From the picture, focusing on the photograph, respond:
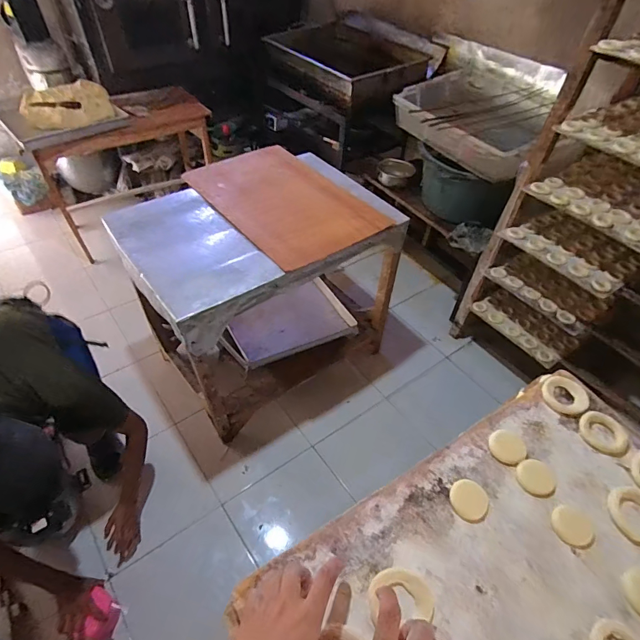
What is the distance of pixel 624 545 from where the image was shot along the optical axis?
482 mm

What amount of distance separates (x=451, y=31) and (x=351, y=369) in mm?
1754

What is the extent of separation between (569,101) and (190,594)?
1951 millimetres

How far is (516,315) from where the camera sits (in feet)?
5.780

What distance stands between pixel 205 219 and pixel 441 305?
4.424 feet

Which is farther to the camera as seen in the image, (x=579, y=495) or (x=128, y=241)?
(x=128, y=241)

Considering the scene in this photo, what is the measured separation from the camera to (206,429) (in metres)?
1.561

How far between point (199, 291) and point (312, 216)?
47.9 cm

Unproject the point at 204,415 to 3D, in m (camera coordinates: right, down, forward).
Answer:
(-0.466, 0.392, 1.587)

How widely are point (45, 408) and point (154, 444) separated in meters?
0.507

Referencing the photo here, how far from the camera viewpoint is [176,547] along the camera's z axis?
132.6 cm

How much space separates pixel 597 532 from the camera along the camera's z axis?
0.491 m

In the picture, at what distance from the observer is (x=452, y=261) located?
7.081ft

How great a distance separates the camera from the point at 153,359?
175.2 centimetres

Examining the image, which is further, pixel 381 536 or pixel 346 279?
pixel 346 279

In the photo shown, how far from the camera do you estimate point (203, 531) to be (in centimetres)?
135.8

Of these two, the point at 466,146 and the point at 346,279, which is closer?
the point at 466,146

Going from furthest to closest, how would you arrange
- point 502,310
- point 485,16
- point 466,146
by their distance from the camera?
point 485,16, point 502,310, point 466,146

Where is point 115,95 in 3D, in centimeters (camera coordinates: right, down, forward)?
(-117.0, -127.2, 240.6)

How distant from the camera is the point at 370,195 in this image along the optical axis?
4.746ft

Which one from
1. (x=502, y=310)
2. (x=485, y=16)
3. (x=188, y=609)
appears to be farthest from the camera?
(x=485, y=16)

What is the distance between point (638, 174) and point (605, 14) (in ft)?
2.011

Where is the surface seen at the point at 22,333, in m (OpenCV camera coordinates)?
(-0.855, 0.043, 1.147)
